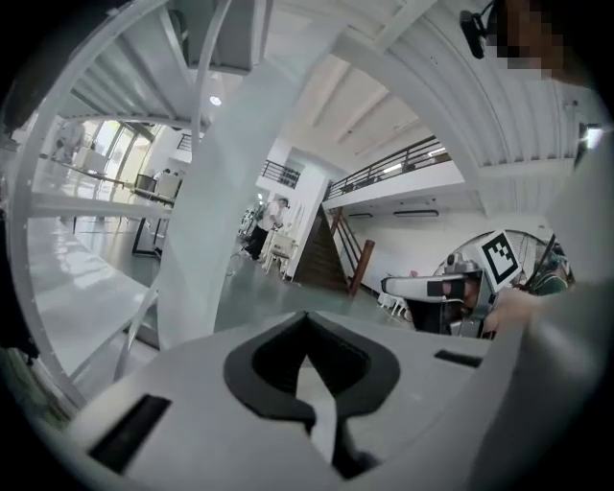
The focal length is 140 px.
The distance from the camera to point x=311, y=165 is 642.7 centimeters.
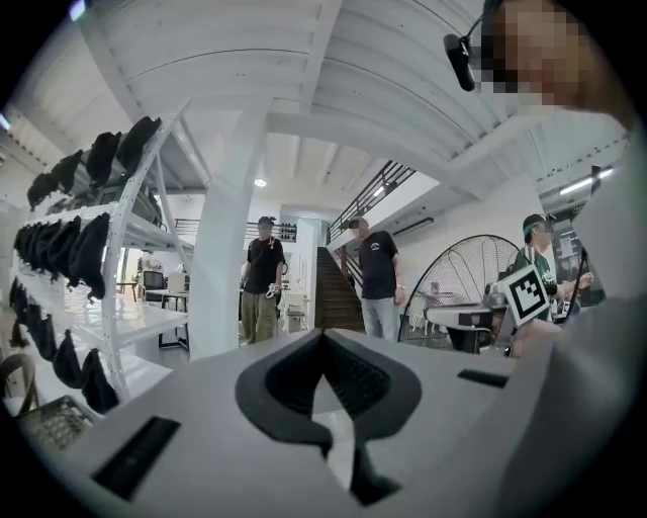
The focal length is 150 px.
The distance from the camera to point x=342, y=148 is 508.0 centimeters.
